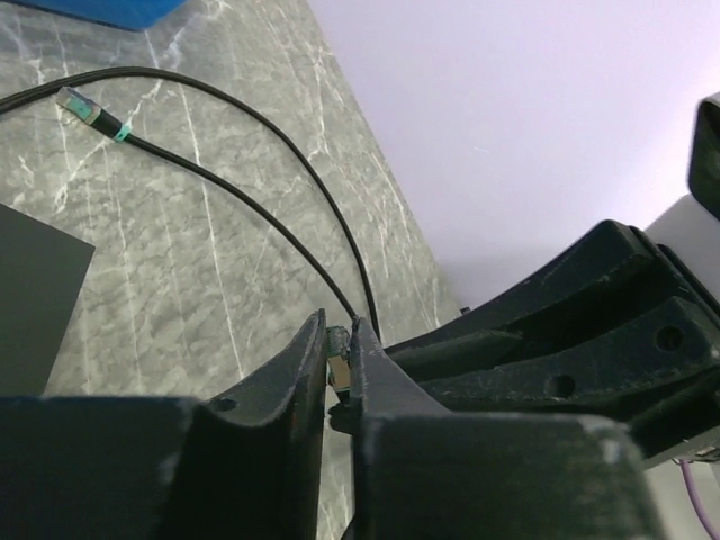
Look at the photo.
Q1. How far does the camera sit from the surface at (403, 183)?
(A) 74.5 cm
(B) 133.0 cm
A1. A

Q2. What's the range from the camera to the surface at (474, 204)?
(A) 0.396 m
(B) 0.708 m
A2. B

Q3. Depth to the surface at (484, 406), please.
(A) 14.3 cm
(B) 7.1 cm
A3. A

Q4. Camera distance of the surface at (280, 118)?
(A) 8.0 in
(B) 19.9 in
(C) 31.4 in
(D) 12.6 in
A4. B

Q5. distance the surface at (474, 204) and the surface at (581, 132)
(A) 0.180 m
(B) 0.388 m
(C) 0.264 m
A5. A

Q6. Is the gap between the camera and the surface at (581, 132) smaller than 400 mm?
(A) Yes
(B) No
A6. B

